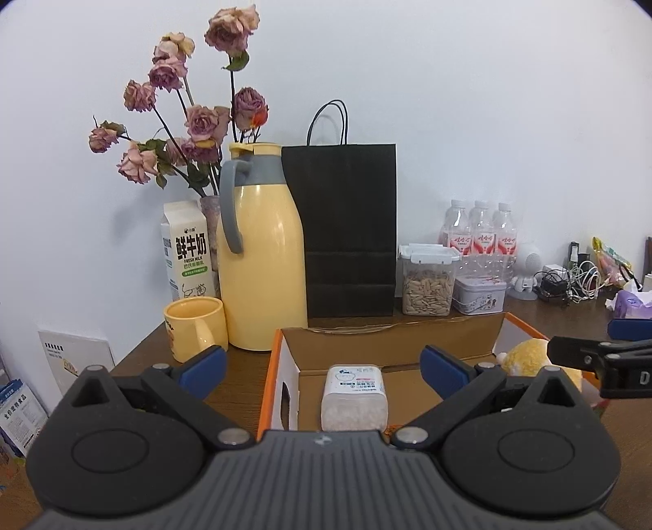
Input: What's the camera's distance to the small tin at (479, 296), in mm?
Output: Roughly 559 millimetres.
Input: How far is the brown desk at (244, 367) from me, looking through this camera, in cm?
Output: Roughly 41.2 centimetres.
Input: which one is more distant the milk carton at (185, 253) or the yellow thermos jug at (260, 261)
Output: Looks like the milk carton.
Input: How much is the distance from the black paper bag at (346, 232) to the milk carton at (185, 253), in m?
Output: I get 0.298 metres.
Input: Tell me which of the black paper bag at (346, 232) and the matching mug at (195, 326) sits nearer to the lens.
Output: The matching mug, I think.
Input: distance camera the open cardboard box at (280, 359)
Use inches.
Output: The camera is 12.6 inches from the open cardboard box at (280, 359).
